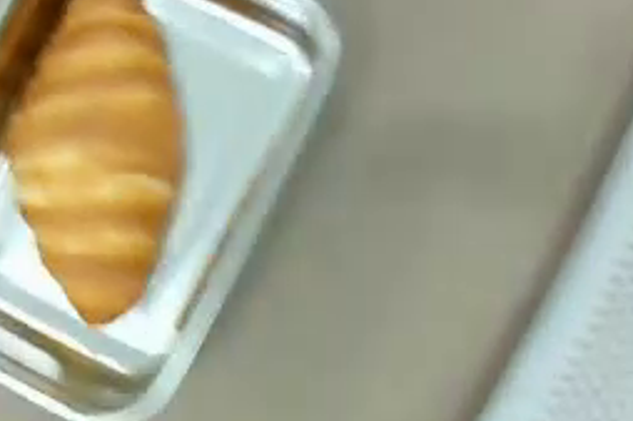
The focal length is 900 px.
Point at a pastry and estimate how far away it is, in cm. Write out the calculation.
Position in the image: (93, 140)
Edges: (63, 12), (135, 302)
Size in pixels = √((135 − 63)² + (302 − 12)²) = 299 px
True size ≈ 12.3 cm
Distance from the camera = focal length × true size / size in pixels = 900 × 12.3 / 299 = 37.0 cm
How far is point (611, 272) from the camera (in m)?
0.375
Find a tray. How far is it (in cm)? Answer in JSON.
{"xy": [252, 46], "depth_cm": 37.7}
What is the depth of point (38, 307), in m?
0.384
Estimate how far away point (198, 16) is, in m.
0.378
